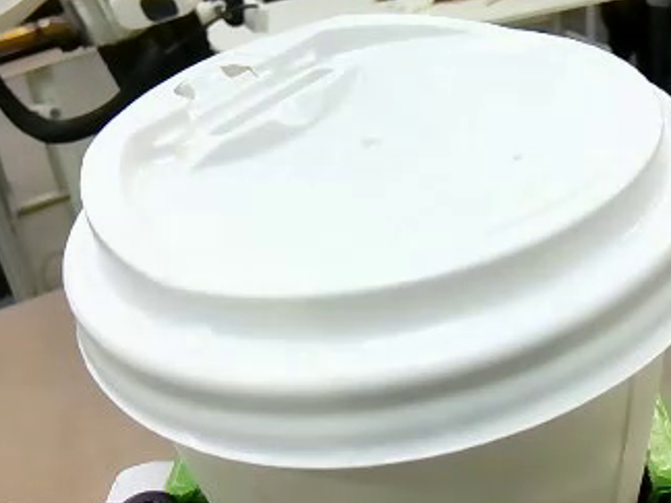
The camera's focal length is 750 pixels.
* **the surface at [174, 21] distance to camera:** 62.1 cm
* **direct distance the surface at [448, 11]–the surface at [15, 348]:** 139.1 cm
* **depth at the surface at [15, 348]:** 86.5 cm
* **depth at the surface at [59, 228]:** 290.5 cm
